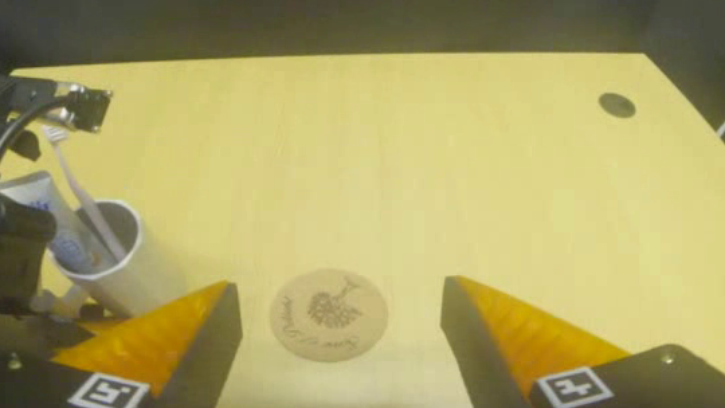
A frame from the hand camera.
Measure the straight-line distance from the surface at (697, 231) to the pale wood-grain desktop @ (418, 173). -> 32.1cm
From the camera, how far is the surface at (160, 239)? -> 38.2cm
What's the distance to the pale wood-grain desktop @ (418, 173) from the camera position? -> 44.2cm
whats closer to the camera the surface at (486, 321) or the surface at (665, 65) -> the surface at (486, 321)
Is the surface at (697, 231) at less than 80cm from the camera? Write 1 for yes and 0 for no. -> 1
Is the surface at (462, 47) more than 94cm from where the picture was taken? Write 1 for yes and 0 for no. -> 0
Next: the surface at (501, 109) or the surface at (210, 235), which is closer to the camera? -> the surface at (210, 235)
